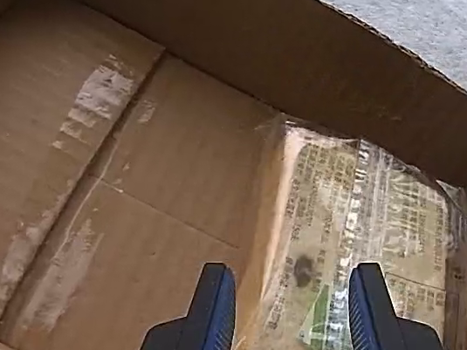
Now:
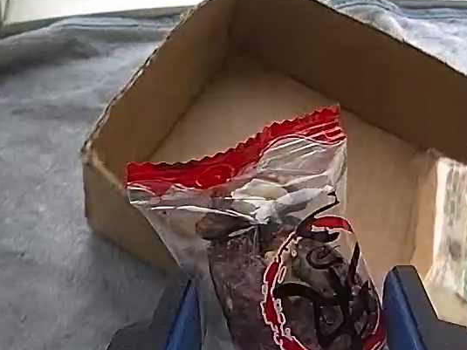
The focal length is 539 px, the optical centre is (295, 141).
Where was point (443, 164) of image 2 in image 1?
[295, 139]
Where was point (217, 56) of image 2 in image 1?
out of view
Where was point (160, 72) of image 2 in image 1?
out of view
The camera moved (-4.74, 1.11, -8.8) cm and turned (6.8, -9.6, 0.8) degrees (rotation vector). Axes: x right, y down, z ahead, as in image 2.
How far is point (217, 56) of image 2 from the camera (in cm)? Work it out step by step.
In image 1: out of view, so can't triangulate
Depth by eye: about 32.8 cm
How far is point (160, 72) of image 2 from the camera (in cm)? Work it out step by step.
In image 1: out of view, so can't triangulate
Depth by eye: about 26.0 cm
